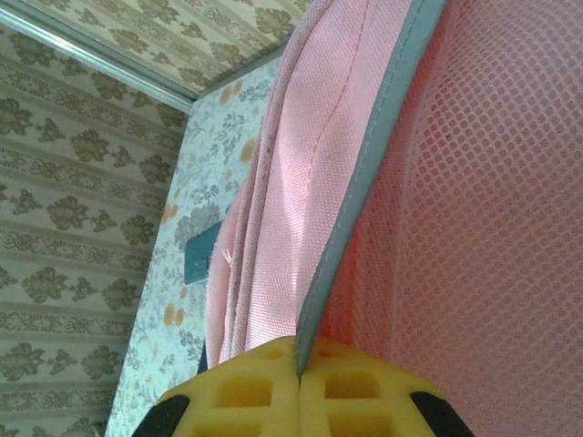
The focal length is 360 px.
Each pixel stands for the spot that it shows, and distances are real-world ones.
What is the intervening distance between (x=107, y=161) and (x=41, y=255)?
8.64 inches

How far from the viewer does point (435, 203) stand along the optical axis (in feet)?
0.329

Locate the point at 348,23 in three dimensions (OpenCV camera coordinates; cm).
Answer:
(1.7, -6.2, 11.2)

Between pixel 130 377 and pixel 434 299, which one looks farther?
pixel 130 377

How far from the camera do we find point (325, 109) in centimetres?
11.0

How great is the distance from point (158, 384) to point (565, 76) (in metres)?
0.627

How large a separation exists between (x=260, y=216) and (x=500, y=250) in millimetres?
73

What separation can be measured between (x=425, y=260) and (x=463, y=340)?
25mm

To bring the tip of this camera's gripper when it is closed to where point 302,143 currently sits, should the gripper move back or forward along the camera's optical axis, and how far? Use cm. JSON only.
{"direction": "forward", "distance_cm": 1.8}

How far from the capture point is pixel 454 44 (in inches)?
3.95

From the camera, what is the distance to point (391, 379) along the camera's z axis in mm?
68

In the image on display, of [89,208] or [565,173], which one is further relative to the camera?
[89,208]

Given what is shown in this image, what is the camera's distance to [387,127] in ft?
0.251

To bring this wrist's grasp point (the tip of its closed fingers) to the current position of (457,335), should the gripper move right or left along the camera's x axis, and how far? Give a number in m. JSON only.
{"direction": "right", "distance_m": 0.046}

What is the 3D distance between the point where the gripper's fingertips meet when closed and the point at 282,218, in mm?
40

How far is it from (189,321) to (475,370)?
1.658 feet

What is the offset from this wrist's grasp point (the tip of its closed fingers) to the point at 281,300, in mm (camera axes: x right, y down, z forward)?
(-5, -12, 9)

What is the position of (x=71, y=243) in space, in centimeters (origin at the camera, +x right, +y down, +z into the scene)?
(-43.9, 5.0, 69.5)

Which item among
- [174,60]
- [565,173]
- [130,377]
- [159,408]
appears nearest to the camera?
[159,408]

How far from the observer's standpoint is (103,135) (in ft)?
2.393

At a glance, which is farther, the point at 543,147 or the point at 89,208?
the point at 89,208

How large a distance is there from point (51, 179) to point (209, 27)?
1.351 feet

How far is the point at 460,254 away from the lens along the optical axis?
0.329 ft

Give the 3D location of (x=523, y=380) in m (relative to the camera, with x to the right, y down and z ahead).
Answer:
(0.065, 0.046, 0.099)

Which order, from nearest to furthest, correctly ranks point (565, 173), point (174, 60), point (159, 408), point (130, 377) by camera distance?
point (159, 408) < point (565, 173) < point (130, 377) < point (174, 60)

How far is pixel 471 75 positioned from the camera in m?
0.098

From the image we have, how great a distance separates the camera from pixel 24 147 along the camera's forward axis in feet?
2.111
